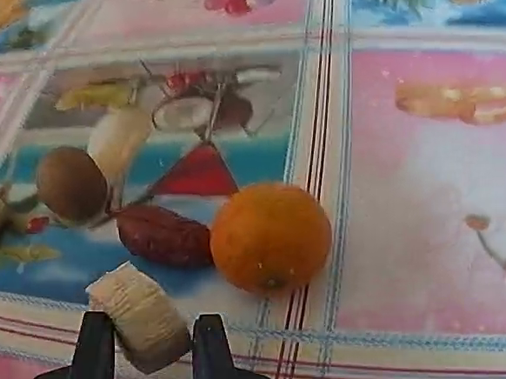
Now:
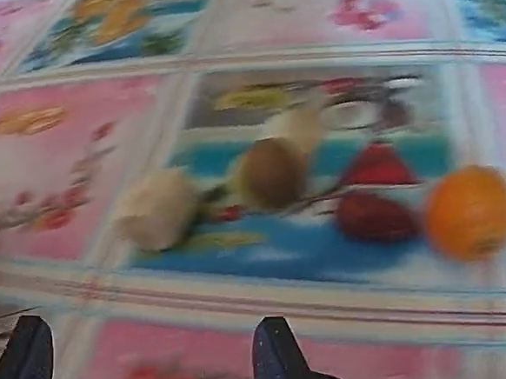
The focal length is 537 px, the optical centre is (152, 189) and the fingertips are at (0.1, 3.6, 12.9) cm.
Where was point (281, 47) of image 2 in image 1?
[138, 38]
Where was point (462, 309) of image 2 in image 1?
[249, 352]
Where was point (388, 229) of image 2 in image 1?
[174, 252]
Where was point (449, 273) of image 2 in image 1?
[244, 307]
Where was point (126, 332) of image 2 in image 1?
out of view
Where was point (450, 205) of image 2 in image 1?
[228, 227]
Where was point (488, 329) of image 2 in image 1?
out of view
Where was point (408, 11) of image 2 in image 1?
out of view
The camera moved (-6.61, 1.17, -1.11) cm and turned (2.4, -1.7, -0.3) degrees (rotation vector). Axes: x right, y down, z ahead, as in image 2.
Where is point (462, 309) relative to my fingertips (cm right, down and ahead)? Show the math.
Same point in image 1: (249, 352)
Lens distortion: too large to triangulate
Depth by eye ~ 14.3 cm
Right of the camera ~ 9.6 cm
Down from the camera ~ 3.7 cm
Offset = (right, down, depth) - fingertips = (9.6, 3.7, 14.3) - (0.1, 3.6, 12.9) = (9.5, 0.1, 1.4) cm
If I closed now, would that point be between the fingertips? no
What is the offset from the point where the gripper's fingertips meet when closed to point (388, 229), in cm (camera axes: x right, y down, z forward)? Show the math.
Same point in image 1: (174, 252)
Lens distortion: too large to triangulate
Depth by eye ~ 16.4 cm
Right of the camera ~ 7.8 cm
Down from the camera ~ 1.3 cm
Offset = (right, down, depth) - fingertips = (7.8, 1.3, 16.4) - (0.1, 3.6, 12.9) = (7.7, -2.3, 3.5) cm
If I closed now, would that point be between the fingertips? no
